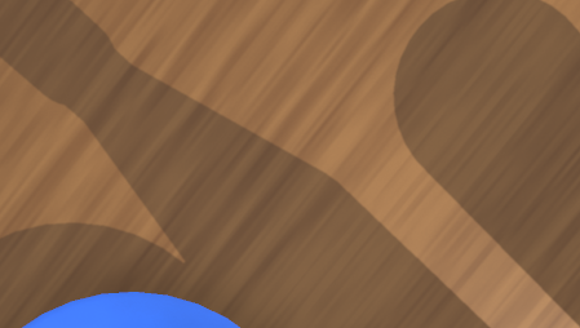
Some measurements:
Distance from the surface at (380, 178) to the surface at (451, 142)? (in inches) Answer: 1.5 inches
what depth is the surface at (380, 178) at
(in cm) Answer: 23.6 centimetres
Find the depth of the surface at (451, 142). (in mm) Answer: 237 millimetres
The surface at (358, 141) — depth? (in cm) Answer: 23.6 centimetres
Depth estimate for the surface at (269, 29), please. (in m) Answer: 0.237 metres
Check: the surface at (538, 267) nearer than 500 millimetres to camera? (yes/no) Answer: yes
